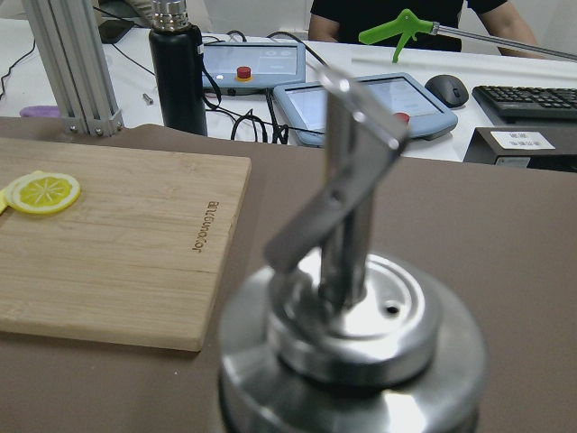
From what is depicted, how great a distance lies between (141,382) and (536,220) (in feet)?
1.337

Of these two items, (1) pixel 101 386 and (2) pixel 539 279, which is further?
(2) pixel 539 279

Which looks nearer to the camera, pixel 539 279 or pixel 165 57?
pixel 539 279

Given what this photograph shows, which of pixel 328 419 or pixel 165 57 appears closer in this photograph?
pixel 328 419

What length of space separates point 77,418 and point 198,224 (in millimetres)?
181

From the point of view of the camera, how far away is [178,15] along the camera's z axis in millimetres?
587

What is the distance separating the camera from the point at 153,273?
347mm

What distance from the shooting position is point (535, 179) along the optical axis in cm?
49.3

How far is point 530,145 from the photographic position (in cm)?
61.9

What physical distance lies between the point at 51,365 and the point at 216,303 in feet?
0.411

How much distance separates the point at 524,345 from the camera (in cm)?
32.5

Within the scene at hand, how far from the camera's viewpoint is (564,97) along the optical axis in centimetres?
83.4

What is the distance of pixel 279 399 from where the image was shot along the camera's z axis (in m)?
0.152

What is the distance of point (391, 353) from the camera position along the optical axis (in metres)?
0.150

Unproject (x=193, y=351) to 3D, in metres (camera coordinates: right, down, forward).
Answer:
(-0.072, 0.102, 0.312)

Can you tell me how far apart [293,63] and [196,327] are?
74.3 cm

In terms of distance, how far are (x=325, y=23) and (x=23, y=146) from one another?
1.011 metres

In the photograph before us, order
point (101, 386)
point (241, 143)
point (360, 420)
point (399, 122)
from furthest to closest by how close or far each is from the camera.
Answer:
point (241, 143), point (101, 386), point (360, 420), point (399, 122)

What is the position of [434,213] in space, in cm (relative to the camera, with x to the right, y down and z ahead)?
(15.3, -0.2, 44.1)

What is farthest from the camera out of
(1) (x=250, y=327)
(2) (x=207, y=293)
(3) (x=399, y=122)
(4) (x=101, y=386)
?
(2) (x=207, y=293)

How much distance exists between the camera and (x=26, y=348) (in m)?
0.309

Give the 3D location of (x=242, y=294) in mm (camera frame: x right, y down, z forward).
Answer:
(-22, 37, 192)

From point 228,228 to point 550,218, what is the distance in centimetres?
33.7
